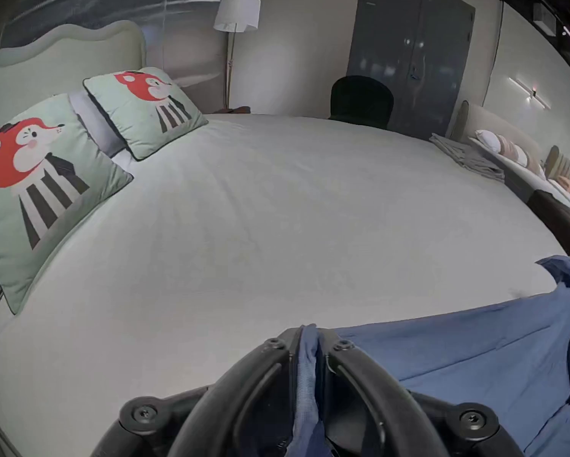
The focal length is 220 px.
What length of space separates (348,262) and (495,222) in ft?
1.547

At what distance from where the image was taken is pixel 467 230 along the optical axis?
34.1 cm

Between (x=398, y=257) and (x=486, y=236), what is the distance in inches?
10.94

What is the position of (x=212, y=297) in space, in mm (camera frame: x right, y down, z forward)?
(-84, 77, 231)

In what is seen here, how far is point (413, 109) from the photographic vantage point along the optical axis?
206.1 centimetres

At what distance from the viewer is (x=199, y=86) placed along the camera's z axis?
1.630 m

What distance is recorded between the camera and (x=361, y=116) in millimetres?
1410

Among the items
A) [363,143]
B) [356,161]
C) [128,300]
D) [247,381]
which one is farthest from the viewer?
[363,143]

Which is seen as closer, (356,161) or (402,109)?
(356,161)

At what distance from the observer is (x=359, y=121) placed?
1.357 meters

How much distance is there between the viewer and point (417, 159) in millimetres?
636

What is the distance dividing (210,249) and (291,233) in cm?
11.8

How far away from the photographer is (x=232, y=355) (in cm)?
18.2

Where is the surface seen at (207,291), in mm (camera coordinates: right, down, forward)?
(-91, 71, 237)

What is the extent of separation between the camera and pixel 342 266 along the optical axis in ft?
0.878

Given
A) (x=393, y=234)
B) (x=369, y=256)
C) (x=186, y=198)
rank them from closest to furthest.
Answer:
(x=369, y=256)
(x=393, y=234)
(x=186, y=198)

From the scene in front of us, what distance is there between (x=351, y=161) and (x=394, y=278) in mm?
388

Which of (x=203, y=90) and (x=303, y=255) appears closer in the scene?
(x=303, y=255)

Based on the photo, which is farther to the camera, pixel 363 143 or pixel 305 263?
pixel 363 143

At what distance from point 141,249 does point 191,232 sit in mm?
84

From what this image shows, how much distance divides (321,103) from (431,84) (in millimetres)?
1381

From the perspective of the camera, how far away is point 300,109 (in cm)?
223.4

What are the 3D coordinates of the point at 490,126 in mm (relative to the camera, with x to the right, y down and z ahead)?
(2502, -1358, 1659)
